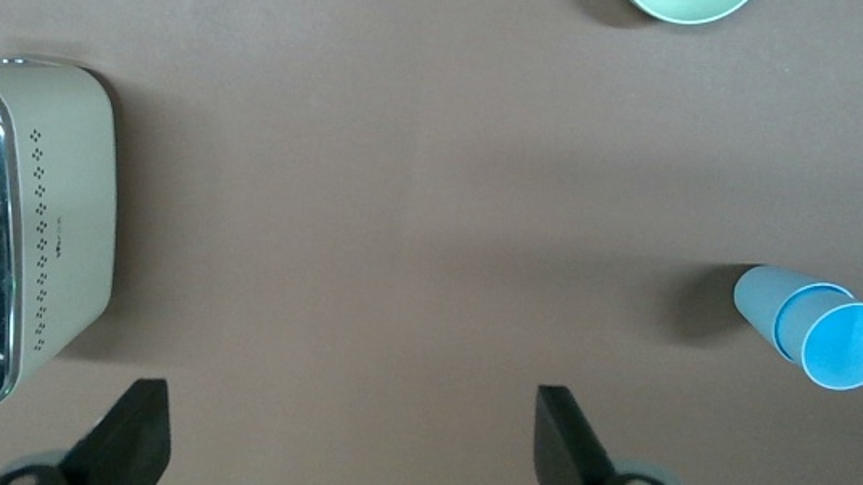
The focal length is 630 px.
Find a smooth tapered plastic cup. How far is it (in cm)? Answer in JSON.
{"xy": [834, 336], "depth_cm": 52.1}
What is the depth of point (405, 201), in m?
0.59
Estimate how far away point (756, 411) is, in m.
0.64
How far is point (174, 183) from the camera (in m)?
0.59
